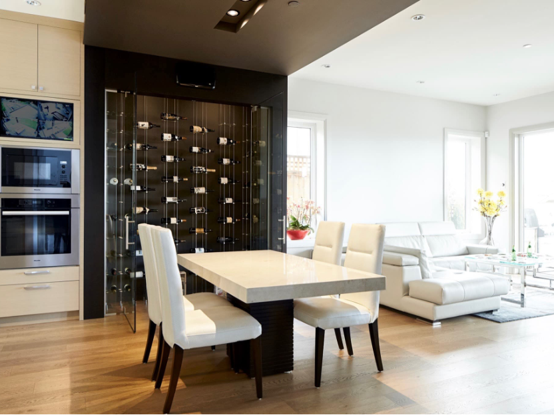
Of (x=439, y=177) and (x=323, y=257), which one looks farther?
(x=439, y=177)

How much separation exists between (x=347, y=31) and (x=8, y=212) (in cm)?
340

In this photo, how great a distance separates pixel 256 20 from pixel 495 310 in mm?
3675

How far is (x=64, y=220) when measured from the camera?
394 cm

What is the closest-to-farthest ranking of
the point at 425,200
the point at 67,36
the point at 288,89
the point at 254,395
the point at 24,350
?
1. the point at 254,395
2. the point at 24,350
3. the point at 67,36
4. the point at 288,89
5. the point at 425,200

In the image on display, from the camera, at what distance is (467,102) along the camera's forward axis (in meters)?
7.15

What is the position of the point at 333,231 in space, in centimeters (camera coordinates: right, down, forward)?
(45, 19, 333)

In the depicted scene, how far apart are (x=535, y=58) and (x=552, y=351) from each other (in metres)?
3.46

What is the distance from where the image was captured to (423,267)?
4.22 metres

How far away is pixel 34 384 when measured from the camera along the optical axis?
254 centimetres

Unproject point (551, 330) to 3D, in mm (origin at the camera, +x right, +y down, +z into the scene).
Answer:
(2460, 1106, 3781)

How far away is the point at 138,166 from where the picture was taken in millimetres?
4492

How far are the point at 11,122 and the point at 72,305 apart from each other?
1776 millimetres

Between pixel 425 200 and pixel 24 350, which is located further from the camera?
pixel 425 200

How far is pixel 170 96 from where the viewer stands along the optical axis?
14.3 ft

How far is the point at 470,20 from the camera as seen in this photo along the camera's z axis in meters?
3.93

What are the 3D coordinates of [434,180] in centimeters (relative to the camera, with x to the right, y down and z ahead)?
(259, -44, 692)

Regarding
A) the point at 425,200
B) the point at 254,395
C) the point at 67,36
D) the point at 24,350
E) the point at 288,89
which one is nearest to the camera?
the point at 254,395

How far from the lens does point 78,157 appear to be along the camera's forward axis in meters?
3.98

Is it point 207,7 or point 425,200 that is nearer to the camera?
point 207,7

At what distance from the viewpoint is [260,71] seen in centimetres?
480

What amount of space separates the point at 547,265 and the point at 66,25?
18.3 feet

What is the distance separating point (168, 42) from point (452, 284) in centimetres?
350
